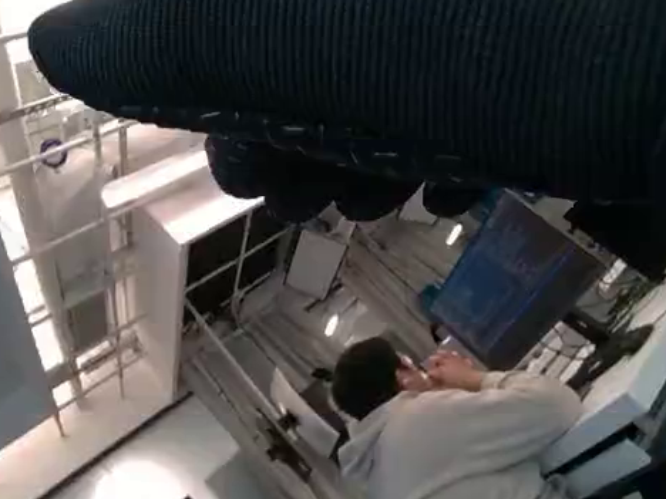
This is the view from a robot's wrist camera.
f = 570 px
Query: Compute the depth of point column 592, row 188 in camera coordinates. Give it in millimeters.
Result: 63 mm.
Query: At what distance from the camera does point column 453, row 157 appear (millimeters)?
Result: 68 mm.
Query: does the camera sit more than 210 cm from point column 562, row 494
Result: Nope.
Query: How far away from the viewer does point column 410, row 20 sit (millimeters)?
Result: 63 mm.
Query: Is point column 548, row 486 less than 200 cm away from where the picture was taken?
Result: Yep.
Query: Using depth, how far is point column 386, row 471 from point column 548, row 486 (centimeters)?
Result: 30.8 cm.
